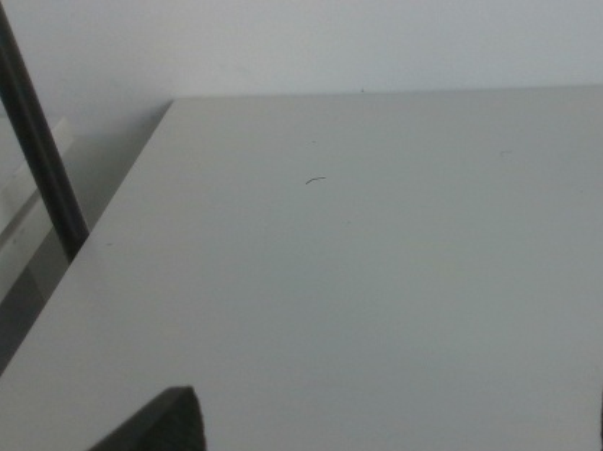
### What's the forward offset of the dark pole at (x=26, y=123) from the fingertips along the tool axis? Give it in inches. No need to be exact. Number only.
12

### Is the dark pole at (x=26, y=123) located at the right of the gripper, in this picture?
No.

